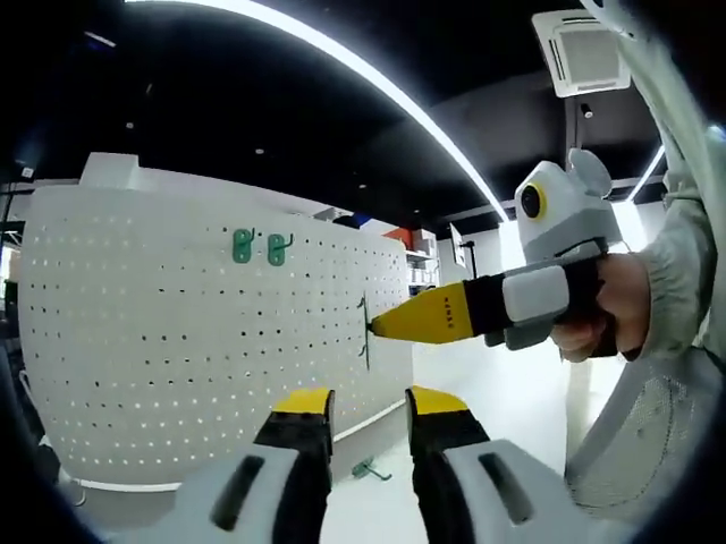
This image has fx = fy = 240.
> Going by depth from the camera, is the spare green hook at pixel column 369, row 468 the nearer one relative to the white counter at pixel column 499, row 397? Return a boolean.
True
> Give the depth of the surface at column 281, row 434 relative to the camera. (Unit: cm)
6.6 cm
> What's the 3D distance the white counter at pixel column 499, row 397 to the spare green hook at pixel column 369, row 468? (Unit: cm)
33.8 cm
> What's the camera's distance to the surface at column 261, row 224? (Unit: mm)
293 mm
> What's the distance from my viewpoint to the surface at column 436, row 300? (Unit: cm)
10.3 cm
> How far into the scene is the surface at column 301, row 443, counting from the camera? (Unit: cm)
6.3 cm
